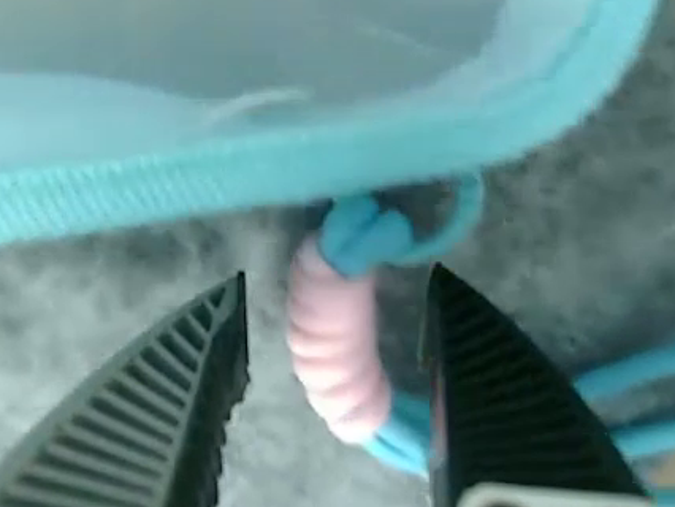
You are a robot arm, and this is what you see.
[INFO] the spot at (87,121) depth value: 121mm
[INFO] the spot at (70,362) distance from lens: 149mm
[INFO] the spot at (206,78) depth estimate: 122mm
